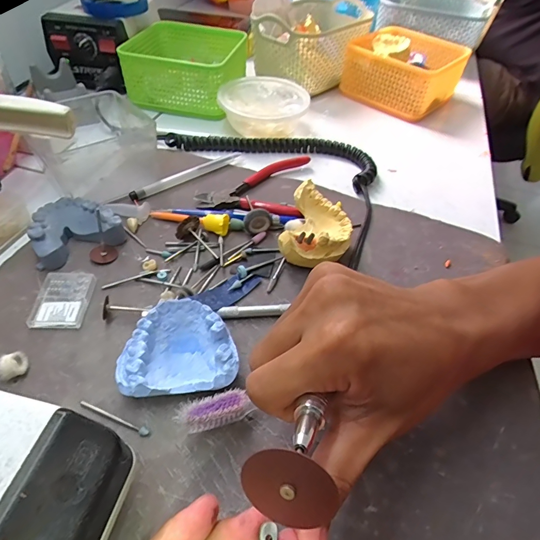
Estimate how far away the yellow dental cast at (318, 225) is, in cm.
31.4
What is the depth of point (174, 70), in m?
0.458
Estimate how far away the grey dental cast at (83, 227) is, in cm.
31.1
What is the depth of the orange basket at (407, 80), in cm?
53.6
